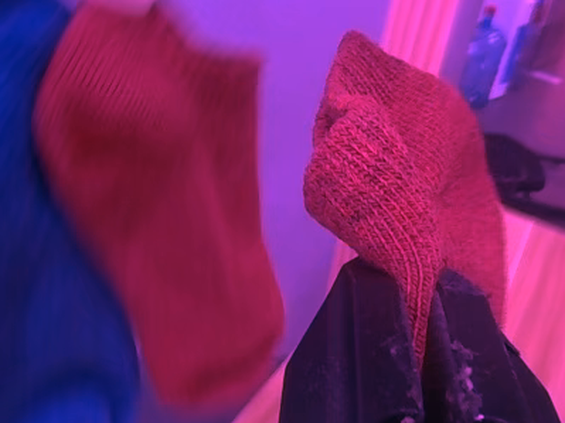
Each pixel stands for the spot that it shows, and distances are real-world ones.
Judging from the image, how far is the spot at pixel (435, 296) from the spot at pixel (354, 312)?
Around 1.3 centimeters, point to point.
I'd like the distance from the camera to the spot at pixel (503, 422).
5.7 centimeters.
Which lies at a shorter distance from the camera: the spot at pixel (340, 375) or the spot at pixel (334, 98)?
The spot at pixel (340, 375) is nearer the lens.
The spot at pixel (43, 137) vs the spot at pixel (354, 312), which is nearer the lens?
The spot at pixel (354, 312) is nearer the lens.
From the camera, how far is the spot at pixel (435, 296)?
Its depth is about 7.6 centimeters.
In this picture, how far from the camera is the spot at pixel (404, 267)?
7.7 centimeters.
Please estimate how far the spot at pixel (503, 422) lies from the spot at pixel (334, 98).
It comes to 6.4 centimeters.
